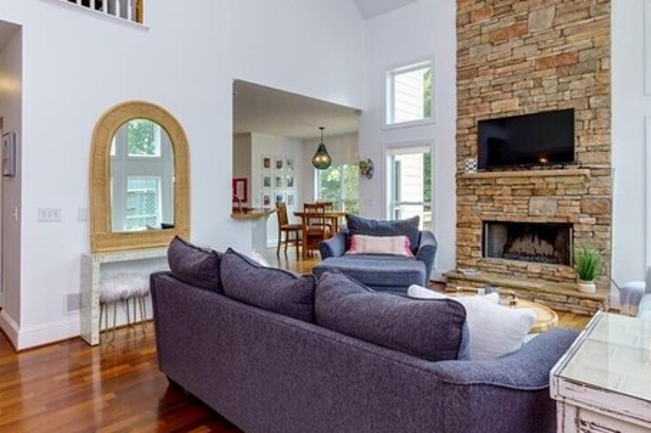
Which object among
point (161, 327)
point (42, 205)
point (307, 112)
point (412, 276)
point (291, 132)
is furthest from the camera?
point (291, 132)

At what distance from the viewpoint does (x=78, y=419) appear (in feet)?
7.57

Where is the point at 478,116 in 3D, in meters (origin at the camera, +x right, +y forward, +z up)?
(1.94, 5.36, 1.28)

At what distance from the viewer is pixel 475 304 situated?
1.64m

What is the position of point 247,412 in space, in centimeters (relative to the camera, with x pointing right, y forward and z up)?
(-37, 201, -90)

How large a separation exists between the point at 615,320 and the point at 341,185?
785cm

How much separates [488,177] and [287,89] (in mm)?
2741

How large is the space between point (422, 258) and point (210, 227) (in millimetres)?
2322

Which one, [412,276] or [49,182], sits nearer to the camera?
[49,182]

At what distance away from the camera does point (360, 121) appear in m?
6.56

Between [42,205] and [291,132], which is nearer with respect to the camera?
[42,205]

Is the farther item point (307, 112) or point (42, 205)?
point (307, 112)

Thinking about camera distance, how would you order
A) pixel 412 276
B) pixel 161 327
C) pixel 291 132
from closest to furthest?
pixel 161 327
pixel 412 276
pixel 291 132

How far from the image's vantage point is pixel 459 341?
136 cm

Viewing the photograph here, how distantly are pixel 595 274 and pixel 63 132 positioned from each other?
534 centimetres

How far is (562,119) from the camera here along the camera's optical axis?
4744 millimetres

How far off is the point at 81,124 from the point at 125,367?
2.06 meters

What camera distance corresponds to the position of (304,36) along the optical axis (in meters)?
5.49

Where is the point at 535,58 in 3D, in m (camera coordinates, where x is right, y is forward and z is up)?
(2.45, 4.91, 1.87)

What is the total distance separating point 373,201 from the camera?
6504 mm

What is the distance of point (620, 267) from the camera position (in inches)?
179

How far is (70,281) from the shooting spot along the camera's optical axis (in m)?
3.57

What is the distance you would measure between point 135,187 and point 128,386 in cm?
193
